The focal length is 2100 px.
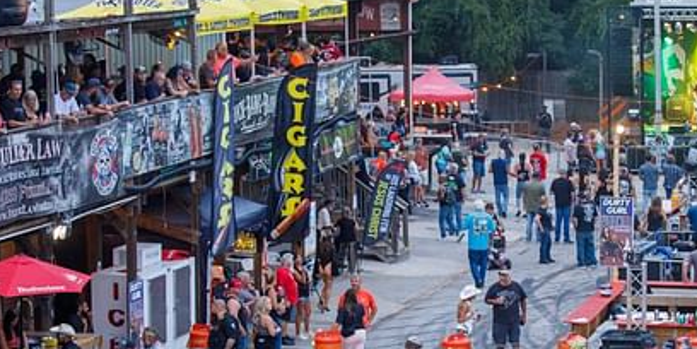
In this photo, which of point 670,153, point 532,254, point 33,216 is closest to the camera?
point 33,216

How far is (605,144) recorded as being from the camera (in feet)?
159

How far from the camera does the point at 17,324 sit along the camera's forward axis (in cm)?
2351

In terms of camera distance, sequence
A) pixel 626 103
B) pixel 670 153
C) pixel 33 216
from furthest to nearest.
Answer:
pixel 626 103 → pixel 670 153 → pixel 33 216

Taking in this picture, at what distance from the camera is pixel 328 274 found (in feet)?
106

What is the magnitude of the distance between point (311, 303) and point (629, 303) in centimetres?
873

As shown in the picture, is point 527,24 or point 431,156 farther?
point 527,24

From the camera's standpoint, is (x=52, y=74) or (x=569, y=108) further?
(x=569, y=108)

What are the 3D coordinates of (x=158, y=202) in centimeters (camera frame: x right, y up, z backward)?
(-276, -41, -3060)

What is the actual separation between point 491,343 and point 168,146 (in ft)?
17.1

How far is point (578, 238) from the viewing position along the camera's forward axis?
36043 mm

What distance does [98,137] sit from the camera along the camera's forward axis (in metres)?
26.1

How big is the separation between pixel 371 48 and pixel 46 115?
1530 inches

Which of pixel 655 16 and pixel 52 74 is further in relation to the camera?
pixel 655 16

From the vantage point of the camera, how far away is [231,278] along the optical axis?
28.9 metres

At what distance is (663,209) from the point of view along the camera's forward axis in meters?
37.4

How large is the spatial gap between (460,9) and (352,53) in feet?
44.5

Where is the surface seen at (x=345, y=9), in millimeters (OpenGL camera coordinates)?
(-47, 3115, -39874)

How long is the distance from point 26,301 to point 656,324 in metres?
7.61

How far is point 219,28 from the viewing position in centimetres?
3283

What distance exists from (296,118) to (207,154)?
137 cm

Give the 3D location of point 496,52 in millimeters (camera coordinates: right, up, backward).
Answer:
(4500, 3722, -64048)

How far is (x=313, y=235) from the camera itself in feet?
116
